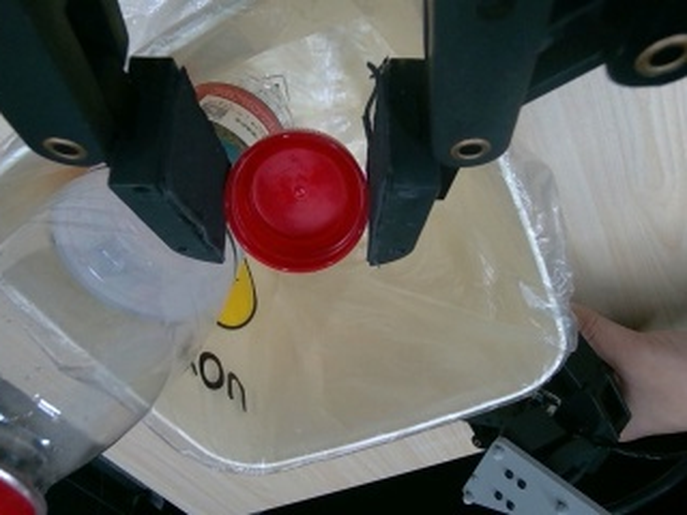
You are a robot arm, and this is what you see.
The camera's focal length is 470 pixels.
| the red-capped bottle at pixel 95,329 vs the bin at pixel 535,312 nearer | the red-capped bottle |
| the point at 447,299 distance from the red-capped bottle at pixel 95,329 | 0.155 metres |
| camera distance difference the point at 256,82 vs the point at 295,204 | 0.147 metres |
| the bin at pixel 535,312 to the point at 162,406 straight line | 0.151 metres |
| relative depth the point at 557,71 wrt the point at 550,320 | -0.089 metres |
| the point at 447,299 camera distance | 0.220 metres |
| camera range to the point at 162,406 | 0.193 metres |
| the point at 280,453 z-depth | 0.206 metres |
